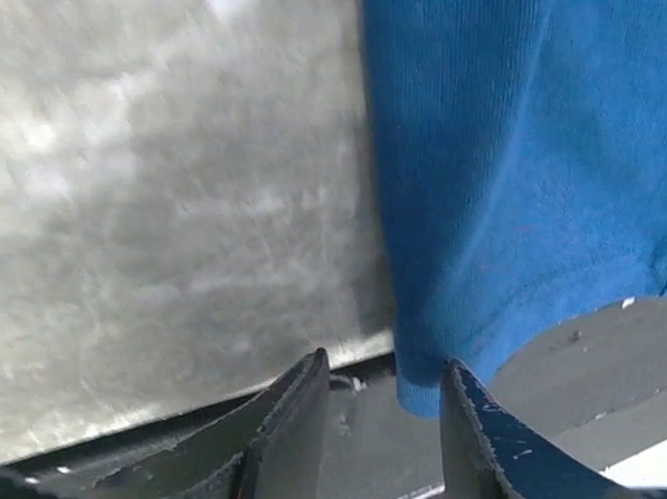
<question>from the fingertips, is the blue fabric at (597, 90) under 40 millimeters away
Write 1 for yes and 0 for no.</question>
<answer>0</answer>
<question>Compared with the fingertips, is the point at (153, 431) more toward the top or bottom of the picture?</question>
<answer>bottom</answer>
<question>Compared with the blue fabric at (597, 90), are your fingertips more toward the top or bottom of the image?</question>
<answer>bottom</answer>
